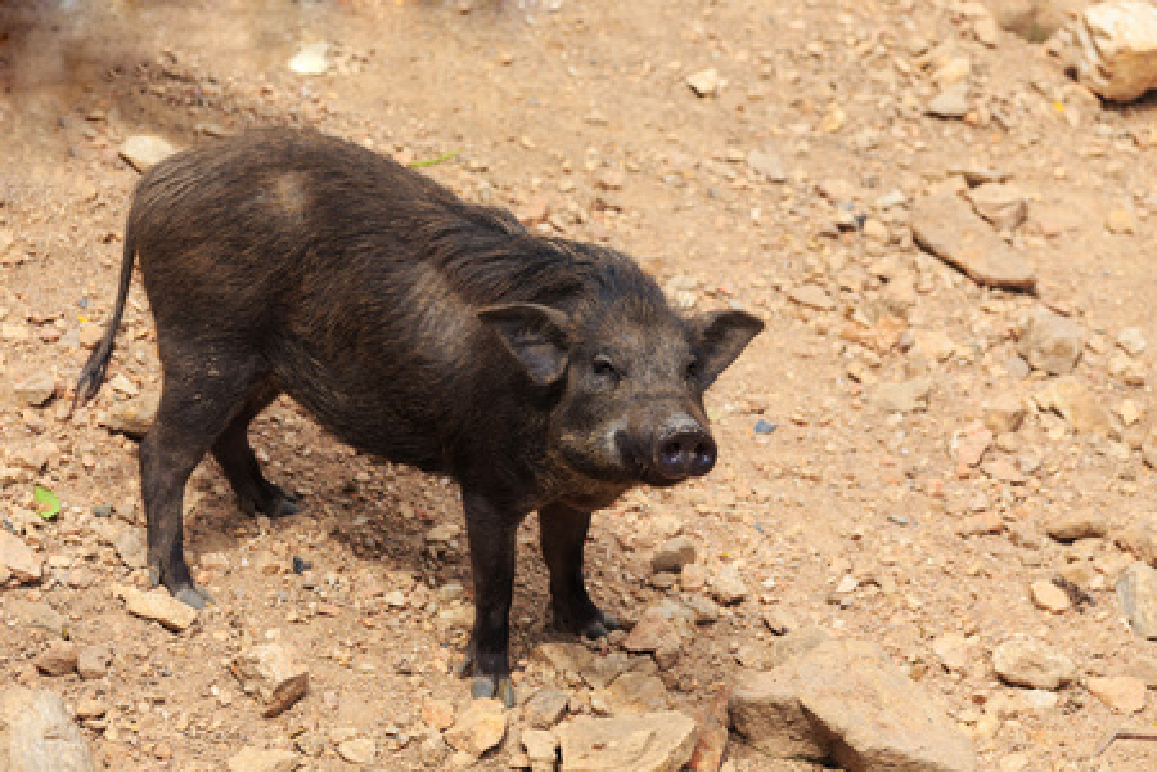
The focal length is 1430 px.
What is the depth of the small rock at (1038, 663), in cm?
581.6
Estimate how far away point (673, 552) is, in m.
6.26
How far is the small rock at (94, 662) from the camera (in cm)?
496.5
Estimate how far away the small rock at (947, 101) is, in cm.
931.2
